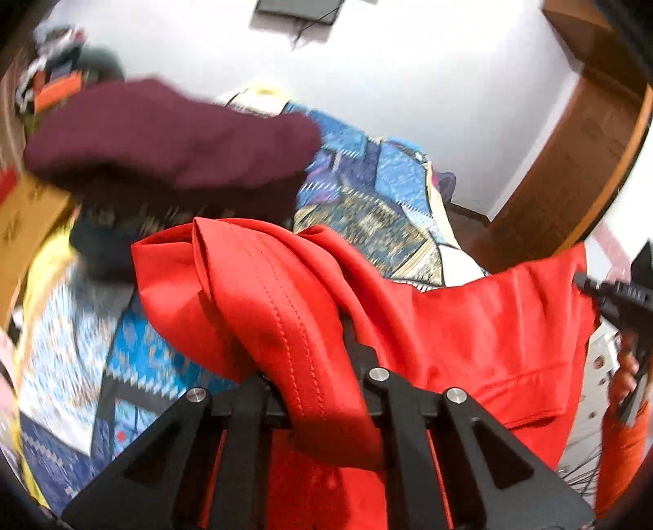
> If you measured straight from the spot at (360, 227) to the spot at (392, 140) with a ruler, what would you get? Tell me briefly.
Looks like 546 mm.
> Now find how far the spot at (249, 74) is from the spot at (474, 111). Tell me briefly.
Straight line: 1371 mm.
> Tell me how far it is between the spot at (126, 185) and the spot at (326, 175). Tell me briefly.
Somewhere around 350 mm.
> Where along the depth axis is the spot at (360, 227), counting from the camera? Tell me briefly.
Somewhere near 357 mm.
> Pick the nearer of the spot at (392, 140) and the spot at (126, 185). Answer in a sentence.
The spot at (126, 185) is nearer.
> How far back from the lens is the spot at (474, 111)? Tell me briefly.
Somewhere near 1193 mm.
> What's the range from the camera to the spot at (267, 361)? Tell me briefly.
Roughly 75 mm from the viewpoint.
